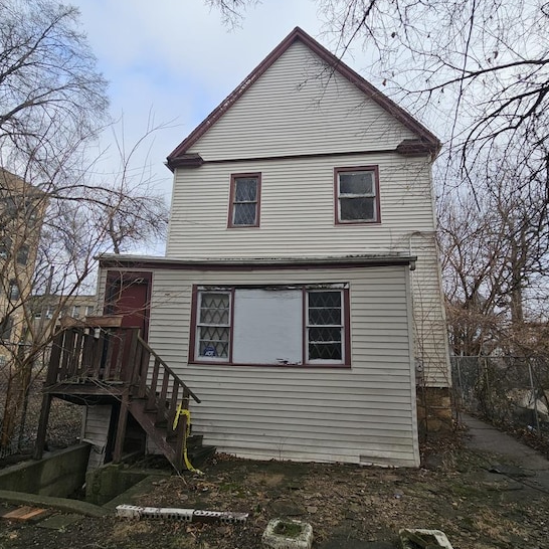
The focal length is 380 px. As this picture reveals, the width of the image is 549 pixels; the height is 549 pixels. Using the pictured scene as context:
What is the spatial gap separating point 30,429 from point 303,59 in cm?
1159

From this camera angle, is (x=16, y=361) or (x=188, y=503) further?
(x=16, y=361)

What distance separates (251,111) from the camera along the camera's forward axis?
10.9 metres

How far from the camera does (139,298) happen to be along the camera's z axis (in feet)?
27.4

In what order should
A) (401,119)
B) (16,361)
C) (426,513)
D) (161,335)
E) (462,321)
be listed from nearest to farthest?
(426,513), (16,361), (161,335), (401,119), (462,321)

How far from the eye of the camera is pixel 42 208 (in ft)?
21.3

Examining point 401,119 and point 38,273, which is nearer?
point 38,273

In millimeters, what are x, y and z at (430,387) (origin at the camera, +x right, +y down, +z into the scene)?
(3510, 2523, 8519)

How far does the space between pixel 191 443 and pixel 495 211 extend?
7.28 meters

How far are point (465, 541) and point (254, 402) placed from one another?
4.20 meters

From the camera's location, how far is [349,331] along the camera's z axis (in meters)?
7.34

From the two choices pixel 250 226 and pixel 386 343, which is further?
pixel 250 226

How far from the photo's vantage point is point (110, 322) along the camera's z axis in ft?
21.4

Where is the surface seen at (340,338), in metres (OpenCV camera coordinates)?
(1.30, 1.24, 7.47)

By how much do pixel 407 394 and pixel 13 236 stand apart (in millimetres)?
7203

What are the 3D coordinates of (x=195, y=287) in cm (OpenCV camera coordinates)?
(-166, 26, 809)

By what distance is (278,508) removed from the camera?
4.80 metres

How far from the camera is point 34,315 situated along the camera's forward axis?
652 cm

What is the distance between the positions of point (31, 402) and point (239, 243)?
244 inches

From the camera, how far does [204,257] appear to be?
1007cm

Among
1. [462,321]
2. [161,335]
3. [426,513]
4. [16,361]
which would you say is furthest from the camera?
[462,321]

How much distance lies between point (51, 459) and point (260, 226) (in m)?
6.52

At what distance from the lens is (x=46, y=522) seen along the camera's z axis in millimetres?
4460
